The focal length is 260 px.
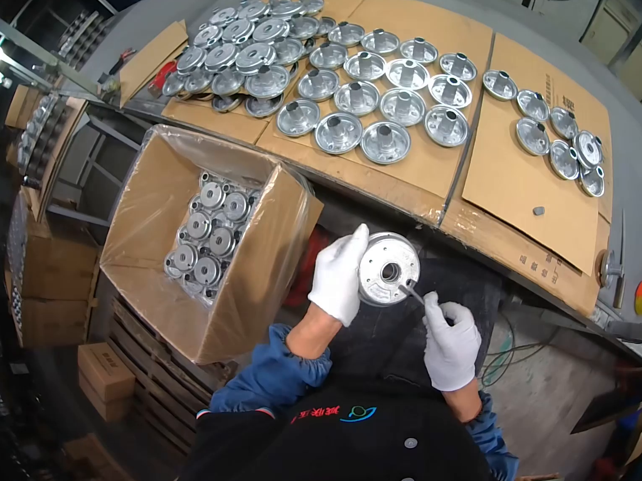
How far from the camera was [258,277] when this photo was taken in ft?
1.614

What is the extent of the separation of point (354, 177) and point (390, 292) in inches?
9.96

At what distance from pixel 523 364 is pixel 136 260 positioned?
5.846 ft

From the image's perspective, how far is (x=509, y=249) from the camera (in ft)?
1.292

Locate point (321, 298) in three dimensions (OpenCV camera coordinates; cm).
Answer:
(0.0, 6.3, 27.8)

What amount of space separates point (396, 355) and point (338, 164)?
355 millimetres

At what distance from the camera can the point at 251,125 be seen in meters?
0.528

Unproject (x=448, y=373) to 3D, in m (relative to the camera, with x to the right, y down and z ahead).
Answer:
(0.155, 0.163, 0.258)

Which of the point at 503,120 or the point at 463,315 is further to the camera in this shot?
the point at 503,120

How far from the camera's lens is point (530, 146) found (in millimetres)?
401

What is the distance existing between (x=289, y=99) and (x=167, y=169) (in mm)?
407

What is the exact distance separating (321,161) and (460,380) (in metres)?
0.440

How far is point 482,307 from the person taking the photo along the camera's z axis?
490 millimetres

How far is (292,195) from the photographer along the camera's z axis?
19.35 inches

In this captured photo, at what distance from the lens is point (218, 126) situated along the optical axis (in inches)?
21.83

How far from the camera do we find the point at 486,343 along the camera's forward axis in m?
0.436

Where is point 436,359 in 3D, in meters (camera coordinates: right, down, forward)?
(0.143, 0.149, 0.277)

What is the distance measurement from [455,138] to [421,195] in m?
0.148

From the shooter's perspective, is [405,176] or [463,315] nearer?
[463,315]

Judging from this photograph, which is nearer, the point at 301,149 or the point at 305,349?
the point at 305,349

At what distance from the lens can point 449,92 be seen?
1.410 feet
